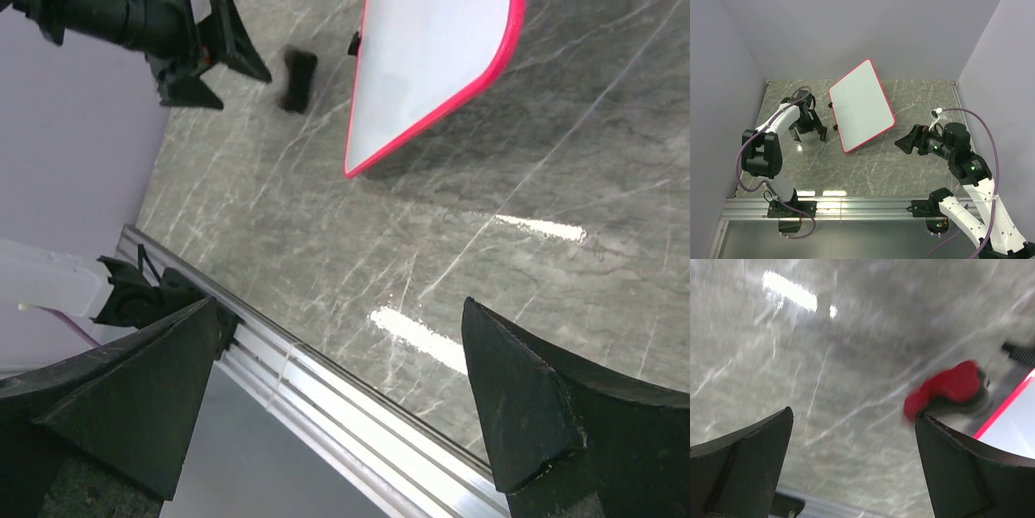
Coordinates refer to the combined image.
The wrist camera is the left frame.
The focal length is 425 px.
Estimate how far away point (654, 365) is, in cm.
30.2
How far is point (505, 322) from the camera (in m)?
0.12
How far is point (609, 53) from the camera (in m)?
0.35
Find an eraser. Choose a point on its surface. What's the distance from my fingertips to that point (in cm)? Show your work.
Where the fingertips would meet: pixel (337, 309), depth ≈ 14.9 cm
Eraser: pixel (296, 78), depth ≈ 57.8 cm
Ahead = object depth - fingertip depth = 57.8 - 14.9 = 42.9 cm
Right of the fingertips ≈ -7.3 cm
Down from the fingertips ≈ -26.3 cm
Straight-line distance = sqrt(ahead^2 + right^2 + down^2) = sqrt(42.9^2 + (-7.3)^2 + (-26.3)^2) = 50.8 cm
